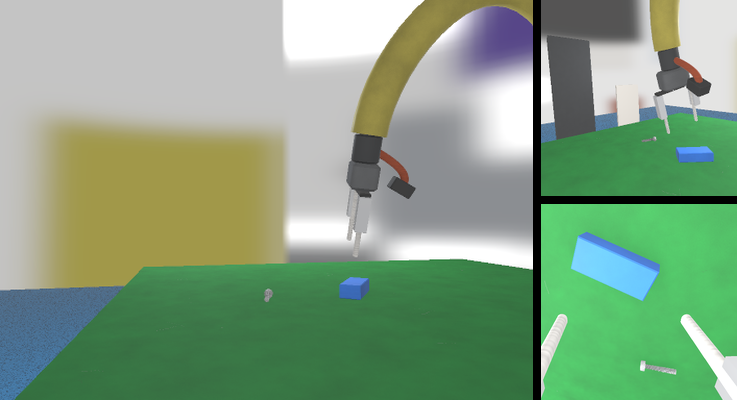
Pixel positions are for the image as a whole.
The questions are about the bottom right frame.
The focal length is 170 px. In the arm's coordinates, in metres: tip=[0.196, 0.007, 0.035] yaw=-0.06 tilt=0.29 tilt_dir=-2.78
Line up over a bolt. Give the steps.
Bolt: pixel (656, 368)
Spot straight below the gripper: (636, 280)
Gap right in the image ≈ 0.040 m
Gap up in the image ≈ -0.149 m
Image right, in the arm's axes = (cos(yaw), sin(yaw)) = (cos(-0.06), sin(-0.06)) = (0.998, -0.060)
Image up, in the arm's axes = (-sin(yaw), cos(yaw)) = (0.060, 0.998)
Move = gap right × image right + gap up × image up = 0.040 × (0.998, -0.060) + (-0.149) × (0.060, 0.998) = (0.031, -0.151) m
Goal = tip + move = (0.196, 0.007) + (0.031, -0.151) = (0.227, -0.144) m
Length of the move = √(0.031² + (-0.151)²) = 0.154 m
Lined up before the move (within 0.02 m)? 0.154 ≥ 0.02, so no
